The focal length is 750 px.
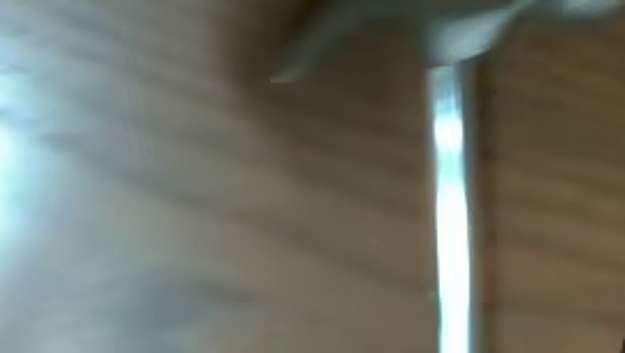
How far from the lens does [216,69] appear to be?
156 mm

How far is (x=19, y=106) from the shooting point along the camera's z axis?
6.18 inches

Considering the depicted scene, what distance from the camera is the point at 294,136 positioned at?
16.3 centimetres

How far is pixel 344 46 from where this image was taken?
156mm

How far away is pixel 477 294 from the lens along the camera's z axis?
179 millimetres

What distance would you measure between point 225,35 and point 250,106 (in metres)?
0.016

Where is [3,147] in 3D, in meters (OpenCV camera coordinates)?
(-0.068, -0.006, 0.160)

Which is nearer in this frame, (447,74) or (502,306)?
(447,74)

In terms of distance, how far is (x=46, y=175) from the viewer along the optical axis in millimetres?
163

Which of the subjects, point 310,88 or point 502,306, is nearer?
point 310,88

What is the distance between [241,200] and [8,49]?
60 mm

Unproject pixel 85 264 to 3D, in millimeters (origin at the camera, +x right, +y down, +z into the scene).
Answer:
(-53, 20, 171)

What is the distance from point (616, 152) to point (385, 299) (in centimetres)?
6.1

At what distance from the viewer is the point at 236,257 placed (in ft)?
0.566

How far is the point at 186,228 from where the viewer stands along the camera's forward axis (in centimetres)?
16.9

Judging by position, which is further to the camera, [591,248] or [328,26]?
[591,248]

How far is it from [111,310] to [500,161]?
0.096 m

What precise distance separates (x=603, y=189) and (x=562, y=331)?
0.037 metres

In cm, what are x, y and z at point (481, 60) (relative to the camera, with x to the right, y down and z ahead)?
(3.6, -2.5, 15.9)

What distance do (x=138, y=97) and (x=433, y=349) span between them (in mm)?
92

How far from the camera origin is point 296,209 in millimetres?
169
